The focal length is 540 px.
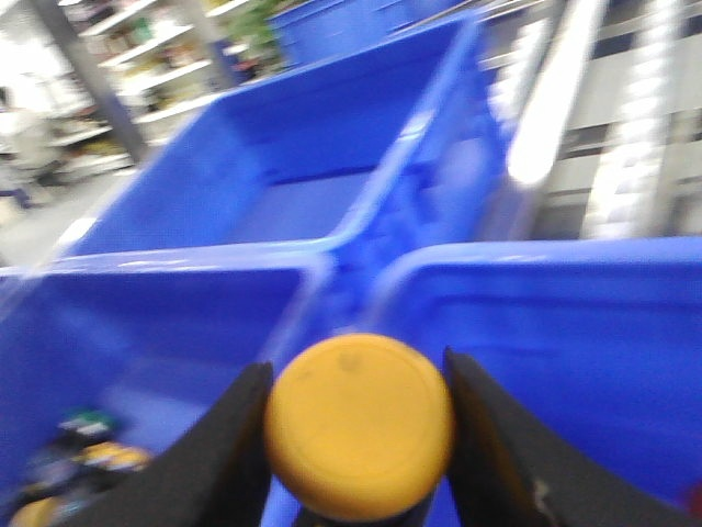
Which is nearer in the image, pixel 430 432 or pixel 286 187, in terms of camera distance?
pixel 430 432

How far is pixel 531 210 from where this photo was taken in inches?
21.32

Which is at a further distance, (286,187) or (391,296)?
(286,187)

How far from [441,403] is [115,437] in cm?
56.8

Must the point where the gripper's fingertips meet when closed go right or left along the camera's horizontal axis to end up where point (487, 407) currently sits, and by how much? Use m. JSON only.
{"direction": "right", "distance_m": 0.020}

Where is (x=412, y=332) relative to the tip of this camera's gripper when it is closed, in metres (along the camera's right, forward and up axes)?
(0.036, 0.208, -0.017)

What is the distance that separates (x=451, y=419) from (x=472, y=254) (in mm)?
210

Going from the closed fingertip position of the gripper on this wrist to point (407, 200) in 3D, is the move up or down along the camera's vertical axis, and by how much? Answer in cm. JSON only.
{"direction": "up", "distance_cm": 7.2}

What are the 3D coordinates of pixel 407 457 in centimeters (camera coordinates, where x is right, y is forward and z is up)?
(1.1, 9.9, -3.7)

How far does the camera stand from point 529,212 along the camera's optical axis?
0.537 meters

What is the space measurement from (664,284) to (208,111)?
671mm

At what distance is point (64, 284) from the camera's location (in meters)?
0.589

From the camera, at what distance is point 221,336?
20.89 inches

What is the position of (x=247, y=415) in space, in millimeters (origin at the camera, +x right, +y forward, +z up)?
(-17, 91, -27)

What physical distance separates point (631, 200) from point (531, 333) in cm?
25.1

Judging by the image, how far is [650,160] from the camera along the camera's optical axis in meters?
0.529

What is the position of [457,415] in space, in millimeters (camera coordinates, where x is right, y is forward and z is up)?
(21, 101, -31)

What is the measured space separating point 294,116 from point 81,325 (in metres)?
0.373

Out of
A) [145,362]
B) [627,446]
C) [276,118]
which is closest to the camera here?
[627,446]

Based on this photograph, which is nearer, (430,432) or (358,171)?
(430,432)

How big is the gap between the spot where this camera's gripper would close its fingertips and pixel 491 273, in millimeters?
196

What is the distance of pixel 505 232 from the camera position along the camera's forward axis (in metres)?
0.525

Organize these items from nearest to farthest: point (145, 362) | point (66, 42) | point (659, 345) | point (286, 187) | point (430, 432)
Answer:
point (430, 432), point (659, 345), point (145, 362), point (286, 187), point (66, 42)

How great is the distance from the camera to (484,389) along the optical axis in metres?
0.095

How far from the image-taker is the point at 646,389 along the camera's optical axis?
1.040 feet

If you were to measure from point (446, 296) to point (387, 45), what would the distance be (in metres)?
0.374

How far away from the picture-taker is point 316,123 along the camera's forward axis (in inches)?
28.71
